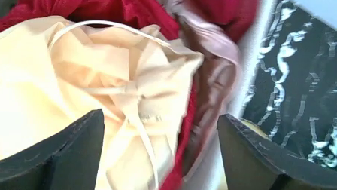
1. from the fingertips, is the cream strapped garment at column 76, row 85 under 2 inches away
no
